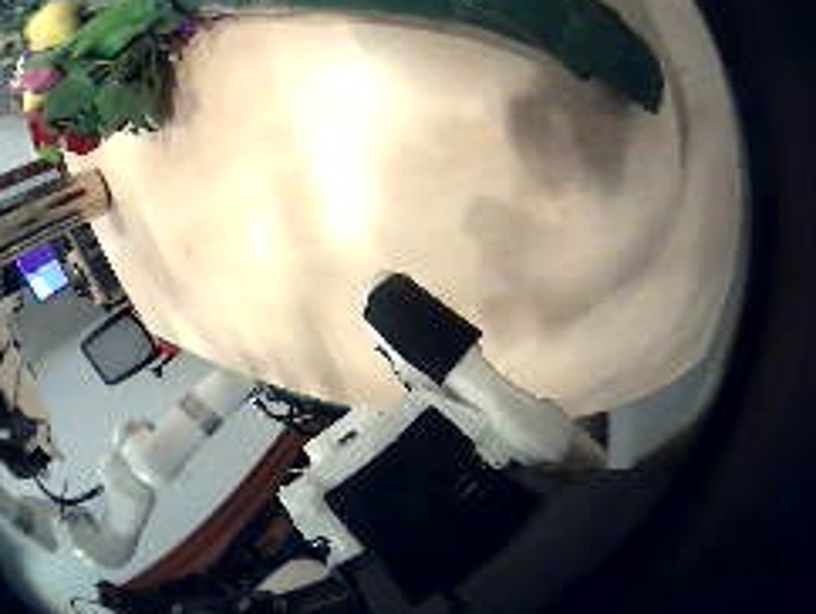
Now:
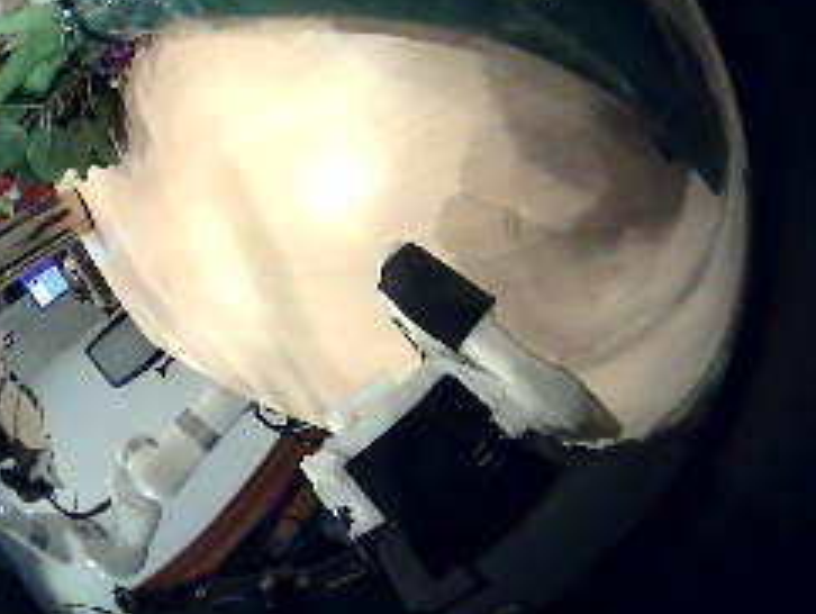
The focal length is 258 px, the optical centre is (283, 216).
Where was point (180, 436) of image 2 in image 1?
[181, 418]
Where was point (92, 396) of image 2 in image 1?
[85, 393]
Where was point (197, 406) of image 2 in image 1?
[200, 388]
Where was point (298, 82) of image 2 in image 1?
[334, 58]
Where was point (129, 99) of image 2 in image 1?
[182, 73]
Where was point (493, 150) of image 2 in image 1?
[467, 99]
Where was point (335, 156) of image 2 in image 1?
[359, 109]
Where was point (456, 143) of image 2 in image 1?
[442, 96]
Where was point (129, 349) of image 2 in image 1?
[126, 347]
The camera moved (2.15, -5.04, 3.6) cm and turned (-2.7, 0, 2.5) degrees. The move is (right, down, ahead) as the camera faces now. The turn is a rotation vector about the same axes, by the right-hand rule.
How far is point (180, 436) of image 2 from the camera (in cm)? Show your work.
Same point in image 1: (181, 418)
Lens distortion: too large to triangulate
Estimated depth ≈ 39.5 cm
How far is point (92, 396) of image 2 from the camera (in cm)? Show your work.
Same point in image 1: (85, 393)
Lens distortion: too large to triangulate
Estimated depth ≈ 161.1 cm
